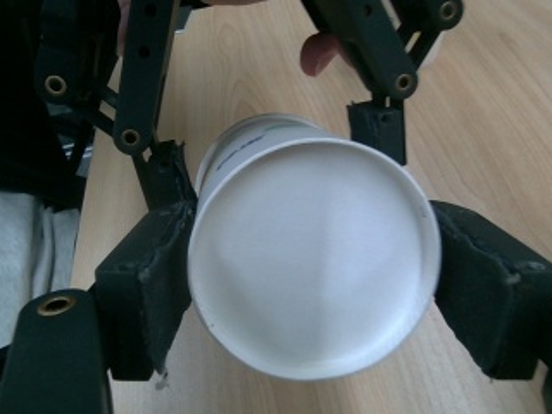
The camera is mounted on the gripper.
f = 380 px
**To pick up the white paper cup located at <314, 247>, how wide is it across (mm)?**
Roughly 54 millimeters.

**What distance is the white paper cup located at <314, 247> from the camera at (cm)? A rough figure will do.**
The camera is 8 centimeters from the white paper cup located at <314, 247>.

